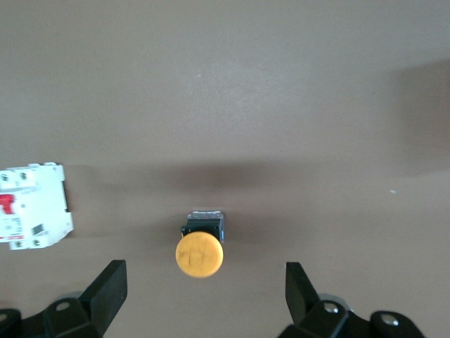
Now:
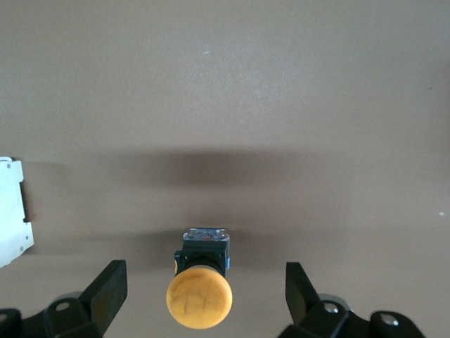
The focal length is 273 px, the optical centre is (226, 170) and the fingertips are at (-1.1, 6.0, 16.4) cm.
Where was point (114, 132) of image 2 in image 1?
[132, 139]
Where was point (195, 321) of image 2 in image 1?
[197, 270]
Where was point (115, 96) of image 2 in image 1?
[131, 112]
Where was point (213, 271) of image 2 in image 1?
[208, 234]
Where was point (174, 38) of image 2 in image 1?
[173, 66]
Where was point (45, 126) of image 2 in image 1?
[79, 137]
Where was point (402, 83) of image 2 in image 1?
[352, 90]
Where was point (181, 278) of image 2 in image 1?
[185, 239]
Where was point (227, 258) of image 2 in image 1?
[221, 231]
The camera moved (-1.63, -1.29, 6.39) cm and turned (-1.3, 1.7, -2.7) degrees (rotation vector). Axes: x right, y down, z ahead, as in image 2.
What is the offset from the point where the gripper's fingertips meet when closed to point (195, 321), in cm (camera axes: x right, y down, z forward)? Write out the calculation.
Same point in image 1: (197, 270)
Lens distortion: small
Without the rotation = (197, 270) rotated by (1.3, -1.7, 2.7) degrees = (185, 262)
Shift in y = 262 - 321 = -59 px
Pixels from centre = 262 - 170 = 92 px
Depth = (focal length · move down - pixels from centre · move ahead) / shift = (273 · (-1.29) - 92 · 6.39) / (-59) = (-352.17 - 587.88) / (-59) = -940.05 / (-59) = 15.9 cm
Right of the camera = (x - centre x) · depth / focal length = (195 - 226) · 15.9 / 273 = -1.8 cm
Down from the camera = (y - centre y) · depth / focal length = (321 - 170) · 15.9 / 273 = 8.8 cm
From the fingertips = (right, down, depth) - fingertips = (-1.8, 8.8, 15.9) - (-1.1, 6.0, 16.4) = (-0.7, 2.8, -0.5) cm
Between the fingers? no
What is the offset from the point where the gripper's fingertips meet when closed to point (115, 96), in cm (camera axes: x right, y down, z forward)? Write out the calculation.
Same point in image 1: (131, 112)
Lens distortion: small
Without the rotation = (131, 112) rotated by (1.3, -1.7, 2.7) degrees = (124, 100)
Shift in x = 124 - 115 = 9 px, too small to triangulate
Depth by eye ≈ 21.2 cm
Right of the camera = (x - centre x) · depth / focal length = (115 - 226) · 21.2 / 273 = -8.6 cm
Down from the camera = (y - centre y) · depth / focal length = (96 - 170) · 21.2 / 273 = -5.7 cm
From the fingertips = (right, down, depth) - fingertips = (-8.6, -5.7, 21.2) - (-1.1, 6.0, 16.4) = (-7.5, -11.7, 4.8) cm
Between the fingers? no
